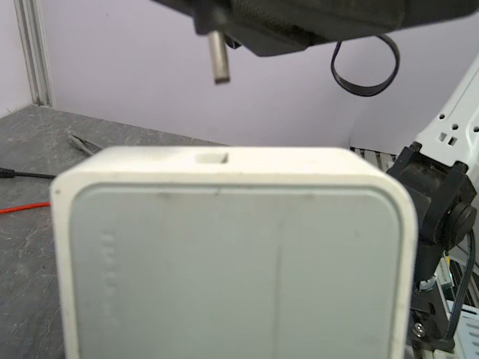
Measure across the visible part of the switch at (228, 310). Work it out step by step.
True span ≈ 6.9 cm
Endpoints: (61, 310), (408, 310)
Apparent span = 408 - 61 = 347 px
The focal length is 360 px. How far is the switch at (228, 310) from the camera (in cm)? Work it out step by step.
Distance = focal length * true span / apparent span = 360 * 6.9 / 347 = 7.2 cm
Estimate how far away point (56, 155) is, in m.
0.63
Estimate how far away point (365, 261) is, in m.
0.07
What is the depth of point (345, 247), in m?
0.07
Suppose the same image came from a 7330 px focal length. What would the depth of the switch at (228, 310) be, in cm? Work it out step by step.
Distance = focal length * true span / apparent span = 7330 * 6.9 / 347 = 145.8 cm
